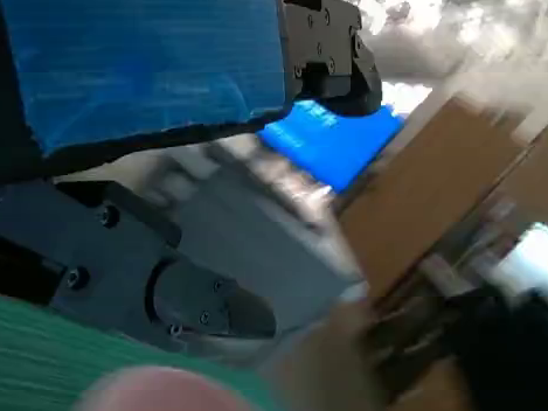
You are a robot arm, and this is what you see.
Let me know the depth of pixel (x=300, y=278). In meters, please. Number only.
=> 1.177
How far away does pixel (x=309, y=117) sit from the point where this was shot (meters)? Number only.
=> 1.407
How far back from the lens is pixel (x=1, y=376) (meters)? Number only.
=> 0.357
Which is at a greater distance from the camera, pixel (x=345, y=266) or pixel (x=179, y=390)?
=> pixel (x=345, y=266)
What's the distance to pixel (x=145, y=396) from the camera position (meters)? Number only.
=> 0.345
